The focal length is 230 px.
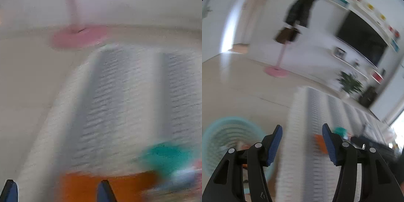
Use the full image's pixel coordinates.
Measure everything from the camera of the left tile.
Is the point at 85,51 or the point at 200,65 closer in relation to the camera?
the point at 200,65

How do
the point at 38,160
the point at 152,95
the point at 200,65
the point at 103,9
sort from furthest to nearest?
the point at 103,9, the point at 200,65, the point at 152,95, the point at 38,160

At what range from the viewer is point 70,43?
55.39 inches

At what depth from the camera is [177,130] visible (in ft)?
0.998

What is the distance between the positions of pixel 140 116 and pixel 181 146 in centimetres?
7.5

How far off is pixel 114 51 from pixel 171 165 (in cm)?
30.4

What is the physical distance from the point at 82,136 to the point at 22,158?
1.822 ft

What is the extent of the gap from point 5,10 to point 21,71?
2.600 ft

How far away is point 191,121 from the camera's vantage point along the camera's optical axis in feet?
1.031

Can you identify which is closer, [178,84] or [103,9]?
[178,84]

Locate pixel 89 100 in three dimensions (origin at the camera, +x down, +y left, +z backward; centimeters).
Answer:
(0.0, 1.8, -36.3)

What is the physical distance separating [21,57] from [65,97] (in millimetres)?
1137

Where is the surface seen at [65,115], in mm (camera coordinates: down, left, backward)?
(22, 54, -342)

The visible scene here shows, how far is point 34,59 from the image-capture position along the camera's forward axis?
1348 millimetres

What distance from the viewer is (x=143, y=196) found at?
0.221 meters

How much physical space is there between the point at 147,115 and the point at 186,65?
0.539 ft

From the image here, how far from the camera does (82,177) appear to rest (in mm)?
249

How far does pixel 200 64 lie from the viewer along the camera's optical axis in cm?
42.4

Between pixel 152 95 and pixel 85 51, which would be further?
pixel 85 51

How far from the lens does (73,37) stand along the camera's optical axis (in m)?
1.455

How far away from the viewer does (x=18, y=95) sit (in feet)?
3.529

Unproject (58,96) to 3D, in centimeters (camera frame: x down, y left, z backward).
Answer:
(-2.4, 19.4, -103.3)

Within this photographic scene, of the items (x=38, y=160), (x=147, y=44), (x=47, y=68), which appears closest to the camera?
(x=38, y=160)
